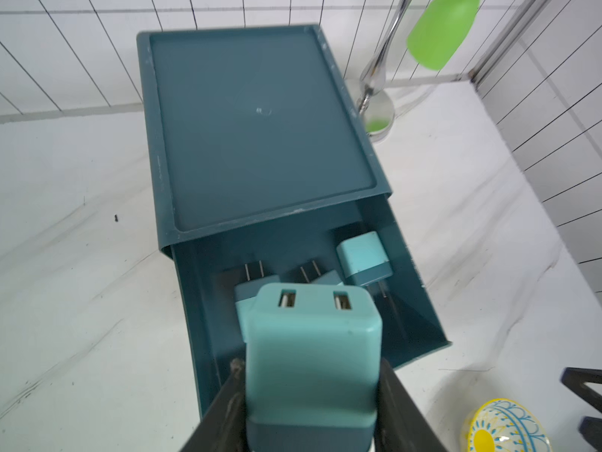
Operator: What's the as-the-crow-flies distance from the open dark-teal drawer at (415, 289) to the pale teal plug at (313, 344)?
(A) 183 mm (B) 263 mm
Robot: A
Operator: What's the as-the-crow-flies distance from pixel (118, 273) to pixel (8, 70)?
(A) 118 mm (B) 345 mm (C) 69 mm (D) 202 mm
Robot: B
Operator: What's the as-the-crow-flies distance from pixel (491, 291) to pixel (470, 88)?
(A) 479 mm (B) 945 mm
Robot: A
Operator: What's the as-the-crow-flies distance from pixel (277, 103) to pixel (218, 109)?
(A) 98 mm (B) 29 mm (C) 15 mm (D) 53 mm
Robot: D
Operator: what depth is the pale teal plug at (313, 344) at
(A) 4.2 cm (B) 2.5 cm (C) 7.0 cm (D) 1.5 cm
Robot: C
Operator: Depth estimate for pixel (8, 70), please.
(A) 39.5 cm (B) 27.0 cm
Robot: A
